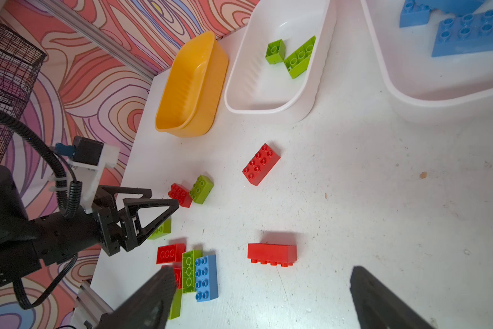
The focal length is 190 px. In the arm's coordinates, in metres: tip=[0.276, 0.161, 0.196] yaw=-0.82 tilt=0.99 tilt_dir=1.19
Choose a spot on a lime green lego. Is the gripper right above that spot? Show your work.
Lime green lego: pixel (204, 185)
Spot straight below the gripper: (338, 261)
Gap right in the image ≈ -0.232 m
Gap up in the image ≈ 0.129 m
Image right, in the arm's axes = (cos(yaw), sin(yaw)) = (cos(-0.82), sin(-0.82)) = (0.682, -0.731)
Image up, in the arm's axes = (-sin(yaw), cos(yaw)) = (0.731, 0.682)
Move = gap right · image right + gap up · image up = -0.232 · (0.682, -0.731) + 0.129 · (0.731, 0.682) = (-0.064, 0.258) m
New position = tip + move = (0.276, 0.161) + (-0.064, 0.258) = (0.212, 0.419) m
Length of the move = √((-0.064)² + 0.258²) = 0.266 m
Lined up (within 0.02 m)? 0.266 ≥ 0.02, so no
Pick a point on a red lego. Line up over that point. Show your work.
Red lego: pixel (266, 158)
Spot straight below the gripper: (338, 261)
Gap right in the image ≈ -0.087 m
Gap up in the image ≈ 0.147 m
Image right, in the arm's axes = (cos(yaw), sin(yaw)) = (cos(-0.82), sin(-0.82)) = (0.682, -0.731)
Image up, in the arm's axes = (-sin(yaw), cos(yaw)) = (0.731, 0.682)
Move = gap right · image right + gap up · image up = -0.087 · (0.682, -0.731) + 0.147 · (0.731, 0.682) = (0.048, 0.164) m
New position = tip + move = (0.276, 0.161) + (0.048, 0.164) = (0.324, 0.325) m
Length of the move = √(0.048² + 0.164²) = 0.171 m
Lined up before moving (within 0.02 m)? 0.171 ≥ 0.02, so no
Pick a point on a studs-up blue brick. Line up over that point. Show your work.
Studs-up blue brick: pixel (467, 34)
Spot straight below the gripper: (338, 261)
Gap right in the image ≈ 0.175 m
Gap up in the image ≈ 0.213 m
Image right, in the arm's axes = (cos(yaw), sin(yaw)) = (cos(-0.82), sin(-0.82)) = (0.682, -0.731)
Image up, in the arm's axes = (-sin(yaw), cos(yaw)) = (0.731, 0.682)
Move = gap right · image right + gap up · image up = 0.175 · (0.682, -0.731) + 0.213 · (0.731, 0.682) = (0.275, 0.017) m
New position = tip + move = (0.276, 0.161) + (0.275, 0.017) = (0.551, 0.178) m
Length of the move = √(0.275² + 0.017²) = 0.276 m
Lined up before moving (within 0.02 m)? 0.276 ≥ 0.02, so no
